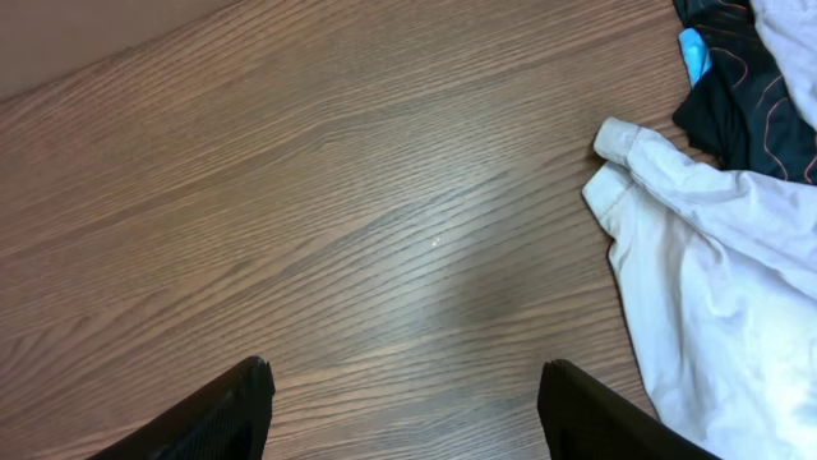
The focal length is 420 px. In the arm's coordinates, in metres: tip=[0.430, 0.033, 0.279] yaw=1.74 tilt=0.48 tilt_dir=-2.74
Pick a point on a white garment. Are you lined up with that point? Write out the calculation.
White garment: pixel (715, 294)
Going straight down, the gripper lands at: (442, 279)
Offset right in the image ≈ 0.211 m
Offset up in the image ≈ -0.006 m
Image right, in the arm's axes = (cos(yaw), sin(yaw)) = (cos(1.74), sin(1.74)) = (-0.168, 0.986)
Image up, in the arm's axes = (-sin(yaw), cos(yaw)) = (-0.986, -0.168)
Move = offset right * image right + offset up * image up = 0.211 * (-0.168, 0.986) + (-0.006) * (-0.986, -0.168) = (-0.030, 0.209) m
Target = tip + move = (0.430, 0.033) + (-0.030, 0.209) = (0.400, 0.242) m
Distance to move = sqrt((-0.030)^2 + 0.209^2) = 0.211 m
Lined up (within 0.02 m)? 0.211 >= 0.02, so no
